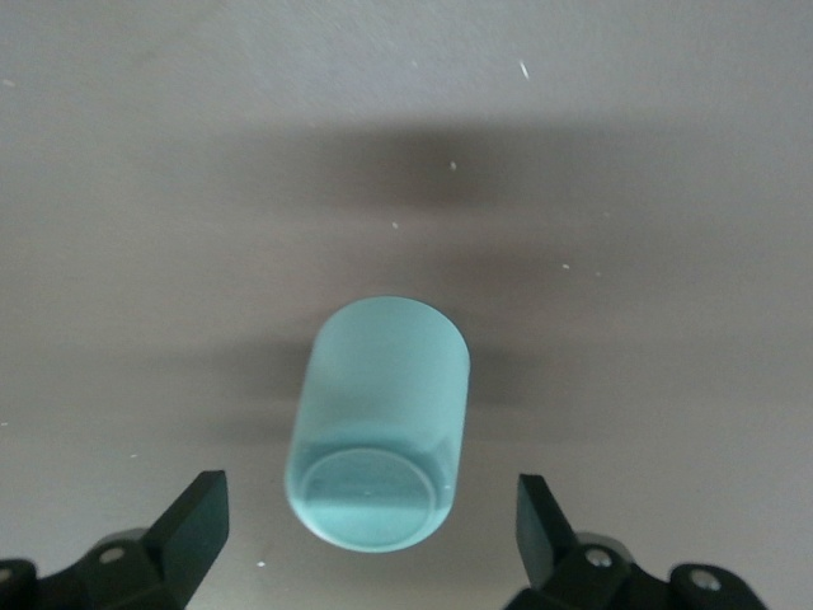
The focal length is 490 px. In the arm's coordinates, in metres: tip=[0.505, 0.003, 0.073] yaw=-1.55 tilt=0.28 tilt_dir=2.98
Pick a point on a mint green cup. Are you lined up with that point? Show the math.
Mint green cup: pixel (377, 426)
Spot straight below the gripper: (377, 485)
Offset right in the picture ≈ 0.002 m
Offset up in the picture ≈ 0.027 m
Picture right, in the arm's axes = (cos(yaw), sin(yaw)) = (cos(-1.55), sin(-1.55)) = (0.021, -1.000)
Picture up, in the arm's axes = (-sin(yaw), cos(yaw)) = (1.000, 0.021)
Move = offset right * picture right + offset up * picture up = 0.002 * (0.021, -1.000) + 0.027 * (1.000, 0.021) = (0.027, -0.001) m
Target = tip + move = (0.505, 0.003) + (0.027, -0.001) = (0.532, 0.002) m
Distance to move = sqrt(0.027^2 + (-0.001)^2) = 0.027 m
Lined up (within 0.02 m)? 0.027 >= 0.02, so no
